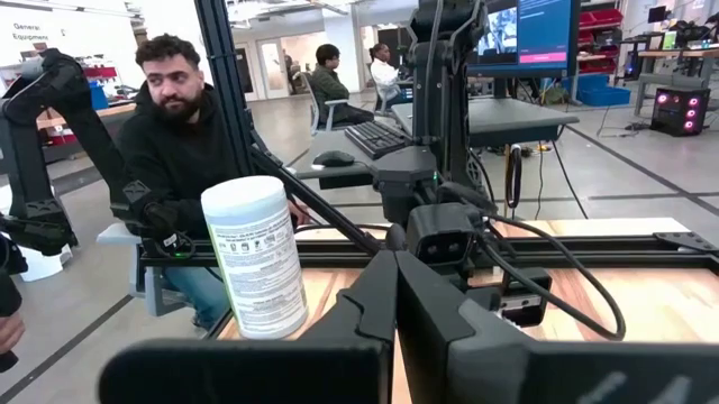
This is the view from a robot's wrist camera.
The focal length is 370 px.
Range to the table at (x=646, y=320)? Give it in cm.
About 46.8 cm
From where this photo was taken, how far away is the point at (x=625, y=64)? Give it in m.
About 4.968 m
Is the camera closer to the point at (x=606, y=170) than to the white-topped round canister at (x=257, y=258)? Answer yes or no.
No
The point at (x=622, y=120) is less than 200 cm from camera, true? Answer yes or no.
No
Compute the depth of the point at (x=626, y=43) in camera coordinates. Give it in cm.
About 475.4 cm
